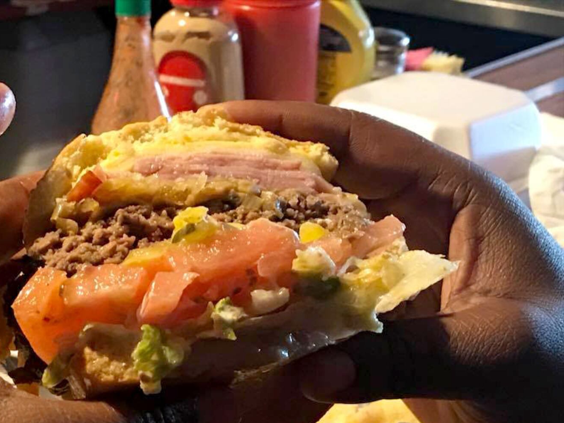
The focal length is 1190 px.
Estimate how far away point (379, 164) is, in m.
0.452
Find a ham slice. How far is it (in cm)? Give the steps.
Location: (237, 169)
Edges: (135, 160), (334, 187)
Apparent size = sqrt((334 - 135)^2 + (187 - 160)^2) = 201 px
Actual size: about 6.6 cm
Distance from the camera = focal length * actual size / apparent size = 1190 * 6.6 / 201 = 39.1 cm
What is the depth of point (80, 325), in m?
0.336
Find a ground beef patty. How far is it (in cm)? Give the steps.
Location: (159, 226)
Edges: (27, 251), (353, 204)
Apparent size = sqrt((353 - 27)^2 + (251 - 204)^2) = 329 px
Actual size: about 10.1 cm
Distance from the camera = focal length * actual size / apparent size = 1190 * 10.1 / 329 = 36.5 cm
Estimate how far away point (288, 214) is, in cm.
37.4
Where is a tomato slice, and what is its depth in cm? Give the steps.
Location: (76, 304)
Edges: (19, 324), (149, 279)
Apparent size = sqrt((149 - 19)^2 + (324 - 279)^2) = 138 px
Actual size: about 3.9 cm
Distance from the camera = focal length * actual size / apparent size = 1190 * 3.9 / 138 = 33.6 cm
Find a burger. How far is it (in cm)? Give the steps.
Location: (196, 259)
Edges: (8, 287), (452, 263)
Apparent size = sqrt((452 - 8)^2 + (287 - 263)^2) = 445 px
Actual size: about 12.8 cm
Distance from the camera = focal length * actual size / apparent size = 1190 * 12.8 / 445 = 34.2 cm
